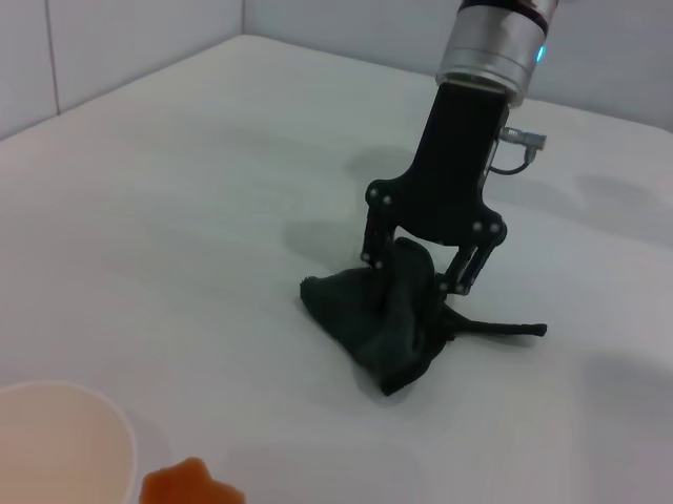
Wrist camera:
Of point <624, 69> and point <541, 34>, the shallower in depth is point <541, 34>.
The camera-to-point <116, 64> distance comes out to 27 inches.
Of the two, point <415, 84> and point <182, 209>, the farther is point <415, 84>.
